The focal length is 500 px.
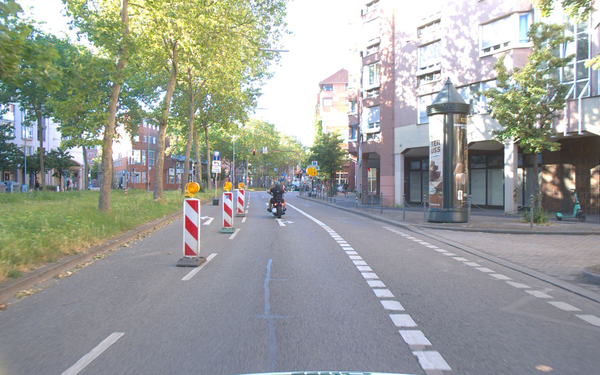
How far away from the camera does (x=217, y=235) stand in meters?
14.9

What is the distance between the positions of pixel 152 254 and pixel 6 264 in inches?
182

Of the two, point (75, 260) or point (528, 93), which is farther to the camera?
point (528, 93)

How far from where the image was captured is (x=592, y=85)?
2072cm

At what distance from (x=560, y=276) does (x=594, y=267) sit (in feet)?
1.98

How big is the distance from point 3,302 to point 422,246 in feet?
31.7

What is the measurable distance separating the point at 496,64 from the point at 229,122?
3664cm

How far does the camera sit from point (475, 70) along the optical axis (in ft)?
83.5

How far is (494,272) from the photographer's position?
9257 millimetres

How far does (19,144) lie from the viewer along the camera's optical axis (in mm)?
71047

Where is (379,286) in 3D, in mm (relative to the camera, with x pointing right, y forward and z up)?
(1165, 7852, -1508)

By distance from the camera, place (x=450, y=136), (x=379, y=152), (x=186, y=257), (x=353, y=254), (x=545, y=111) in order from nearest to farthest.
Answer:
(x=186, y=257)
(x=353, y=254)
(x=545, y=111)
(x=450, y=136)
(x=379, y=152)

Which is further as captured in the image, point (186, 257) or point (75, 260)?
point (186, 257)

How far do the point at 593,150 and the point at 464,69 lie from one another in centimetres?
720

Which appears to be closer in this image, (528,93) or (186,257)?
(186,257)

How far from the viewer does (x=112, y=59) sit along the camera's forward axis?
16816 mm

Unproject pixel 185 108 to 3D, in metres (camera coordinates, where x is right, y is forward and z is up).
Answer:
(-10.47, 44.40, 6.36)

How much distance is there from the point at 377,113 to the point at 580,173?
1306 cm

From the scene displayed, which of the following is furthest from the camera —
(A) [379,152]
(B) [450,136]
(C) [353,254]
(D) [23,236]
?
(A) [379,152]

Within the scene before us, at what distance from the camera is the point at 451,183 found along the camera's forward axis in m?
19.2

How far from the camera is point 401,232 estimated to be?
669 inches

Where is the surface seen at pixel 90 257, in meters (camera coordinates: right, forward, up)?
(-4.15, 9.79, -1.35)

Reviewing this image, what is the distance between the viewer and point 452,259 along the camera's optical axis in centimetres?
1085
